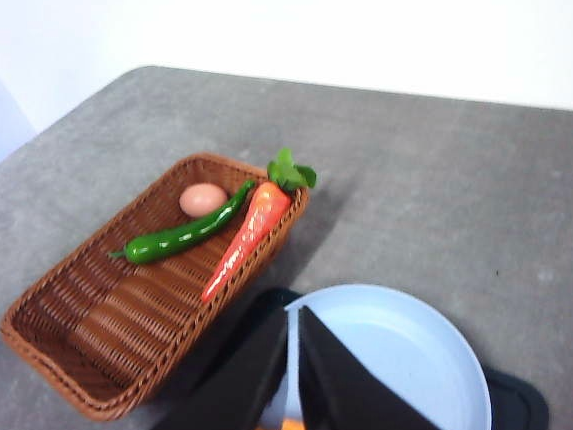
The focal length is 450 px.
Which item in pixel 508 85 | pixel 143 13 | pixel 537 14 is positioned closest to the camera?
pixel 537 14

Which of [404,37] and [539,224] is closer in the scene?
[539,224]

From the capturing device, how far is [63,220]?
0.638 m

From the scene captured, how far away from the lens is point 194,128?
74.9cm

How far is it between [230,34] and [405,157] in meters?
0.412

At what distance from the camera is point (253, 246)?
450mm

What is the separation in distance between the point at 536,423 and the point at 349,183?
1.073 ft

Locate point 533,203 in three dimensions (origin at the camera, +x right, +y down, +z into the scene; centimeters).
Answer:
(26.8, -1.3, 48.9)

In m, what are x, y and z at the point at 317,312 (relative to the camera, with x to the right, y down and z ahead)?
(0.029, 0.092, 0.424)

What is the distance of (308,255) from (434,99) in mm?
336

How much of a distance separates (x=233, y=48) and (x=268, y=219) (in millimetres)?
482

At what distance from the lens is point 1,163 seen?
0.794 m

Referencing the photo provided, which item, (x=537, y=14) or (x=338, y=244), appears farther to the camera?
(x=537, y=14)

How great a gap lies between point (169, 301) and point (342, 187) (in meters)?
0.250

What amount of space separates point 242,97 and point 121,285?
419 mm

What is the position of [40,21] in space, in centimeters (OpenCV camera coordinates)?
(-55.9, -44.0, 103.1)

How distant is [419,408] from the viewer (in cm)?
35.9

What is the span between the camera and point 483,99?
645mm

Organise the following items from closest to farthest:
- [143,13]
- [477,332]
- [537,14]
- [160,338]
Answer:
[477,332], [160,338], [537,14], [143,13]

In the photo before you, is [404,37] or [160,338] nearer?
[160,338]

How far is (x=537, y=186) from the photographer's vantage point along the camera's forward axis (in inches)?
19.89

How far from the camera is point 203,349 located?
43.9 cm

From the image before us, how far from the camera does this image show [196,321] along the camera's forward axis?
384mm
